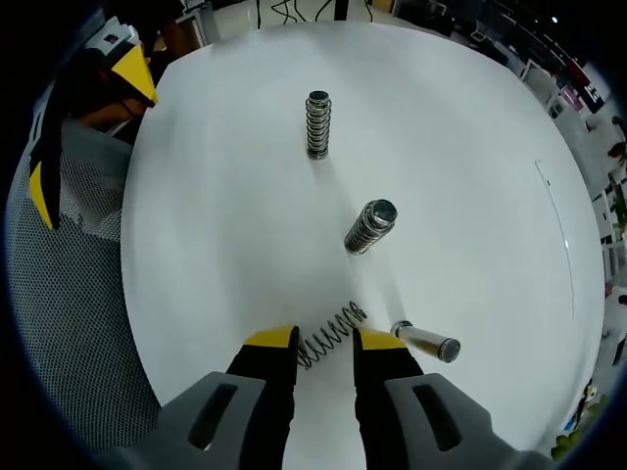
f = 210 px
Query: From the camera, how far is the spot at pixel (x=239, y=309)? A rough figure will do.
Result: 12 centimetres
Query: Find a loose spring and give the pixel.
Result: (x=332, y=334)
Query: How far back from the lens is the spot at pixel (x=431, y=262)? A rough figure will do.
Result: 14 centimetres
